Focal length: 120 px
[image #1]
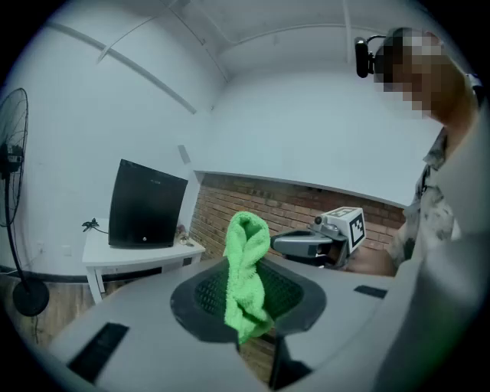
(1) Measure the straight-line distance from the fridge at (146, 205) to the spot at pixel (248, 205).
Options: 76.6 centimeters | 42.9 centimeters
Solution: 76.6 centimeters
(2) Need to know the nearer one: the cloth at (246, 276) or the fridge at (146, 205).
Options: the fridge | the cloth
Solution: the cloth
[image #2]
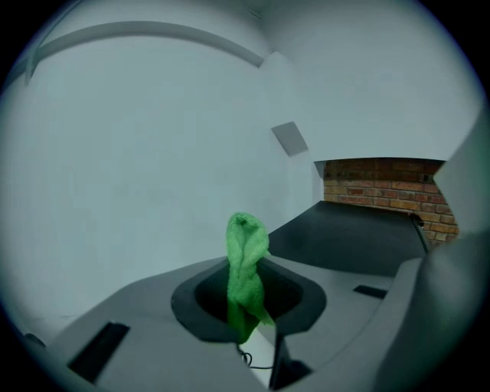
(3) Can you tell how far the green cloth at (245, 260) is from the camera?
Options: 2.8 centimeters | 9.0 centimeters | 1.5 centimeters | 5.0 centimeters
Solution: 9.0 centimeters
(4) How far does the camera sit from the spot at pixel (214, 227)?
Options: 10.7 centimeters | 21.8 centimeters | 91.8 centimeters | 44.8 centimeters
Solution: 44.8 centimeters
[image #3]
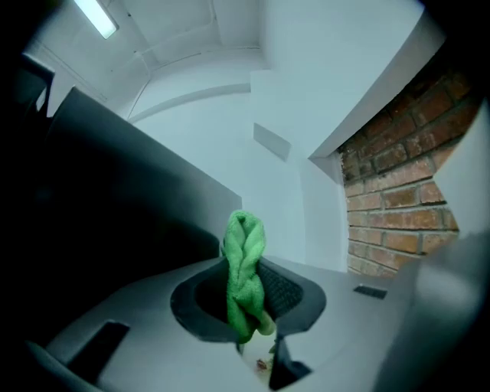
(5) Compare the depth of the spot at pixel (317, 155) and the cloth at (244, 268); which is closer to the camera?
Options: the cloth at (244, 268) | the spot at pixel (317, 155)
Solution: the cloth at (244, 268)
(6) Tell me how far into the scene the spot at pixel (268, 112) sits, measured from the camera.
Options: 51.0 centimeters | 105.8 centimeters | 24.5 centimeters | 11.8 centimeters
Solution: 51.0 centimeters
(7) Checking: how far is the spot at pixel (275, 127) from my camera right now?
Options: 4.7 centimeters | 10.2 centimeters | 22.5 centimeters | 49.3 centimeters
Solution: 49.3 centimeters
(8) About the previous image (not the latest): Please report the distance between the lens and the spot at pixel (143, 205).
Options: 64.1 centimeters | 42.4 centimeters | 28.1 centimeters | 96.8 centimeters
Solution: 28.1 centimeters
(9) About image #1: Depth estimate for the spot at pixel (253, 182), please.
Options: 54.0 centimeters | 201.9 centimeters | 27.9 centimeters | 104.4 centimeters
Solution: 104.4 centimeters
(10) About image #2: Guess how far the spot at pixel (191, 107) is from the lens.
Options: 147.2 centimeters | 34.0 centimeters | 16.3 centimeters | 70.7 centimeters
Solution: 34.0 centimeters
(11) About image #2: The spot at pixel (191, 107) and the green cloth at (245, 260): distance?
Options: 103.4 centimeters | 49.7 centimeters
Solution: 49.7 centimeters
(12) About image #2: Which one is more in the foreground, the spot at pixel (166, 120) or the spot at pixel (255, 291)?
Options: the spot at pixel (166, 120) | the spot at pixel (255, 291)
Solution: the spot at pixel (255, 291)
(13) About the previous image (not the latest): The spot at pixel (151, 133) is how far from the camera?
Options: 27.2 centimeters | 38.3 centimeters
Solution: 27.2 centimeters
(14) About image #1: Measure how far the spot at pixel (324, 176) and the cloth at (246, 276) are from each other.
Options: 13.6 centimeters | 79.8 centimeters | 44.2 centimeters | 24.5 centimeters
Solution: 79.8 centimeters
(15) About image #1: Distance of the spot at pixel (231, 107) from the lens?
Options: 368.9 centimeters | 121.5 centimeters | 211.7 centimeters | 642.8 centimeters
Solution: 121.5 centimeters
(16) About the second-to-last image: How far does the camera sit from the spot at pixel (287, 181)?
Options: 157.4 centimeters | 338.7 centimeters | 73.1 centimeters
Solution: 73.1 centimeters
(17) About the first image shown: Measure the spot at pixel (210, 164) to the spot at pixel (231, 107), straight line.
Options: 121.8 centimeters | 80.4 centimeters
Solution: 80.4 centimeters
